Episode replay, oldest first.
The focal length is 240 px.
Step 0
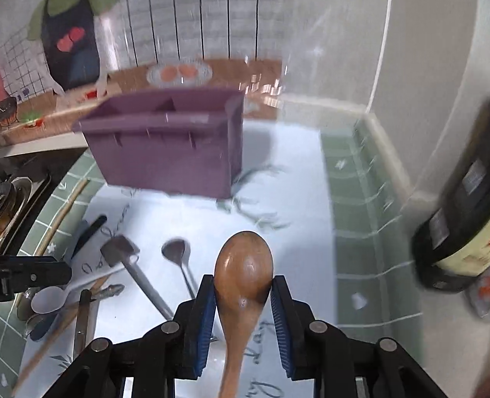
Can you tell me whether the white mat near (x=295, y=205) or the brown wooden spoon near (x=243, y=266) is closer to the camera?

The brown wooden spoon.

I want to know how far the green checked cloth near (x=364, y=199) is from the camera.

10.2 inches.

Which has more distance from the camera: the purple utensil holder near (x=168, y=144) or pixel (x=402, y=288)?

The purple utensil holder near (x=168, y=144).

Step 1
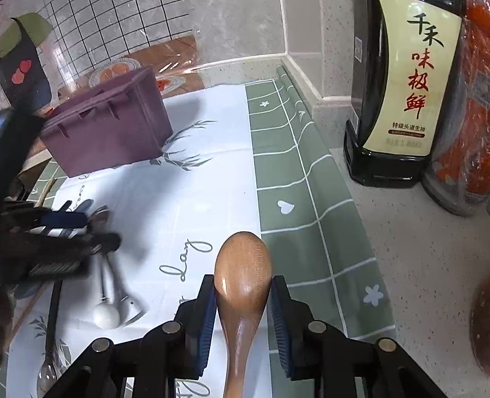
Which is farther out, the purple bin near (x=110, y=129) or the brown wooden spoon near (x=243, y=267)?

The purple bin.

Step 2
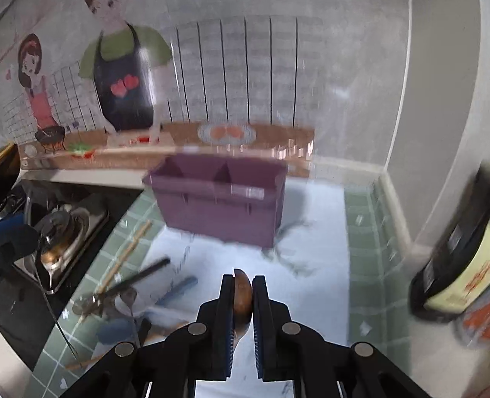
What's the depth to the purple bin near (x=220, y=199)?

11.9 inches.

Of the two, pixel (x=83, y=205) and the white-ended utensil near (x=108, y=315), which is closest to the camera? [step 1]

The white-ended utensil near (x=108, y=315).

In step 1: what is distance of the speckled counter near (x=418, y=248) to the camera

6.2 inches.

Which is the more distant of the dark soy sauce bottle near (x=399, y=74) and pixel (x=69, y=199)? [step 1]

Pixel (x=69, y=199).

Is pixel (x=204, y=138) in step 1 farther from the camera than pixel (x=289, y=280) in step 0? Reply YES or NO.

YES.

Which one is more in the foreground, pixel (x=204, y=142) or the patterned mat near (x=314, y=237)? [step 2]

The patterned mat near (x=314, y=237).

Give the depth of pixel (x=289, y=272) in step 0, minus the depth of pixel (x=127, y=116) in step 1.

-1.2 inches.

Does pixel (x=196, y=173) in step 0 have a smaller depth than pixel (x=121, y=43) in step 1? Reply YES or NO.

YES.

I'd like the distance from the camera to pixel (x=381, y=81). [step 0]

11.1 inches.

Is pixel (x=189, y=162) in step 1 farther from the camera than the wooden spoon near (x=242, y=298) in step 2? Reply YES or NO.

YES.

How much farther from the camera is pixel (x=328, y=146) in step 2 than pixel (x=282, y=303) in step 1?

12.7 inches.

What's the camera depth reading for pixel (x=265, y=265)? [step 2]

12.5 inches.

